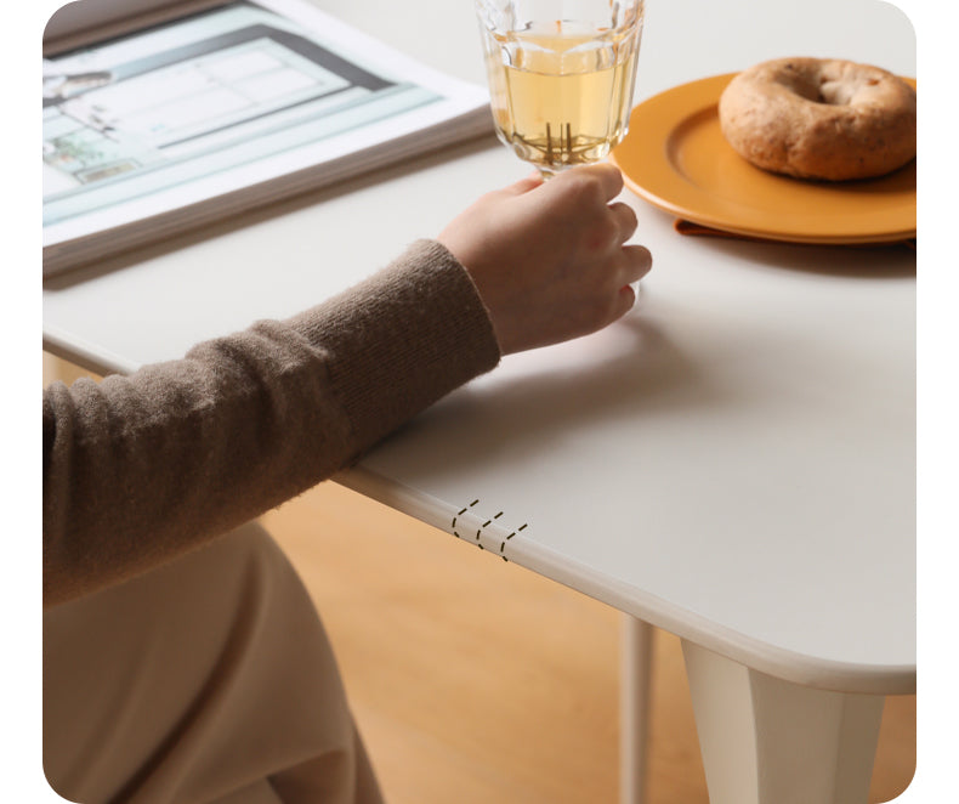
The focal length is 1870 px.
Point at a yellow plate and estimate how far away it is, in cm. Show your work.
Position in the image: (748, 192)
Edge pixels: (626, 139), (913, 233)
Span in the image = sqrt((913 - 626)^2 + (233 - 139)^2) = 302 px
Real span: about 18.1 cm
Distance = focal length * real span / span in the image = 1870 * 18.1 / 302 = 112.1 cm
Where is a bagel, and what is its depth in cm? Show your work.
Position in the image: (818, 119)
Edge pixels: (719, 109), (913, 126)
Span in the image = sqrt((913 - 719)^2 + (126 - 109)^2) = 195 px
Real span: about 11.6 cm
Distance = focal length * real span / span in the image = 1870 * 11.6 / 195 = 111.2 cm
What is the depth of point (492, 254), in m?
0.982
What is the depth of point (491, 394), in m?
0.974
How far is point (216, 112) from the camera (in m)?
1.244
